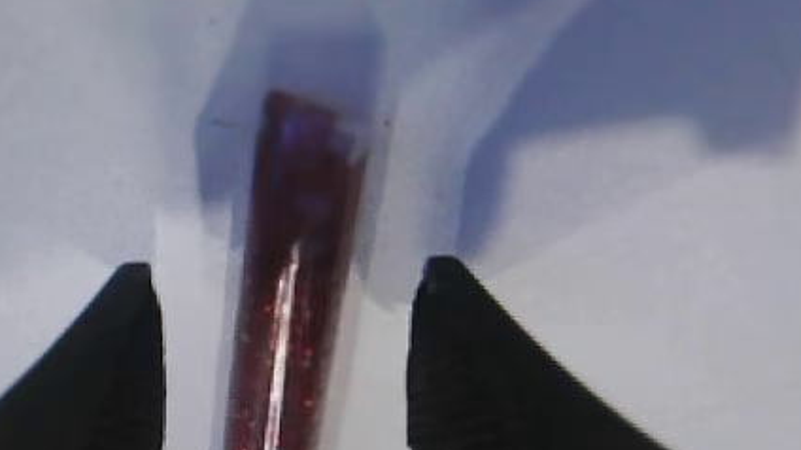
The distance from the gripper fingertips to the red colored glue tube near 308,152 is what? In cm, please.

2.0 cm

